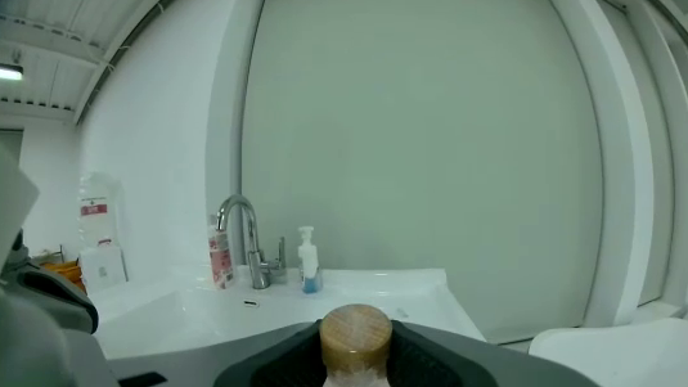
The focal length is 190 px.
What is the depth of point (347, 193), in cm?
65.1
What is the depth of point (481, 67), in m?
0.52
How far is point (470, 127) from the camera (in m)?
0.56
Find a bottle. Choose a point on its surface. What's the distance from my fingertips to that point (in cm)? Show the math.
Where the fingertips would meet: pixel (343, 315), depth ≈ 10.7 cm
Bottle: pixel (309, 260), depth ≈ 46.3 cm
Forward = object depth − fingertip depth = 46.3 − 10.7 = 35.6 cm
Right of the fingertips ≈ -10.5 cm
Down from the fingertips ≈ 3.5 cm
Straight-line distance = √(forward² + right² + down²) = √(35.6² + (-10.5)² + 3.5²) = 37.3 cm
